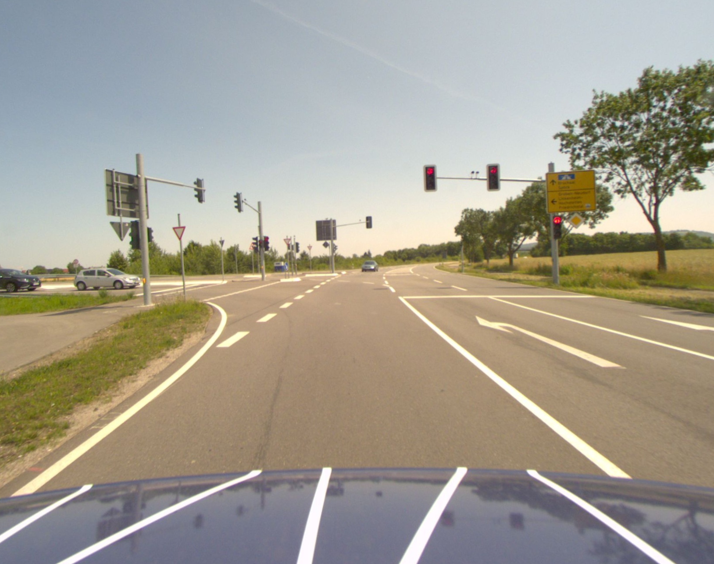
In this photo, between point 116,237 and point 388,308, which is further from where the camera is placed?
point 116,237

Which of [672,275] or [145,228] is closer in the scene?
[145,228]

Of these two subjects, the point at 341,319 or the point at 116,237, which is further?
the point at 116,237

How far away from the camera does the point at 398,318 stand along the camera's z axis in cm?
1119

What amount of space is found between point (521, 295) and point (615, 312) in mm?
5166

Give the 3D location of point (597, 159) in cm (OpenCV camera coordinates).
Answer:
(1478, -763, 2583)

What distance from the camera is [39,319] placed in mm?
14096

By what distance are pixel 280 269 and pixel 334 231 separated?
1278 cm

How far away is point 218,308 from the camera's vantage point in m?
14.2

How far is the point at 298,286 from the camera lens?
80.4ft

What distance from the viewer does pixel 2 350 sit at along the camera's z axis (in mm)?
8872

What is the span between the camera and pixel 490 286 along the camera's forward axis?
22.6 metres

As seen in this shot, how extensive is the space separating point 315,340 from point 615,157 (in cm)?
2418

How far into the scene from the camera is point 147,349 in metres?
7.75

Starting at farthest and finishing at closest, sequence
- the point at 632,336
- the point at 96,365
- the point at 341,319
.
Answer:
the point at 341,319
the point at 632,336
the point at 96,365

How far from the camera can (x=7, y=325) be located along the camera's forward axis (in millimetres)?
12980

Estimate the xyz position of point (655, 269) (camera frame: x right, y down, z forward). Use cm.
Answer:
(1947, -87, 2793)

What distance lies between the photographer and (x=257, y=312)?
43.4 feet

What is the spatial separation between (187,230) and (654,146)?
26857mm

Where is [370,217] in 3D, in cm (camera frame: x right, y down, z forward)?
(123, -715, 4388)

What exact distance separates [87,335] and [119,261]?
5106 cm

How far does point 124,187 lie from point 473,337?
1407cm

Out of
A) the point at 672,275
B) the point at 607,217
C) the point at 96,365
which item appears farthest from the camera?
the point at 607,217
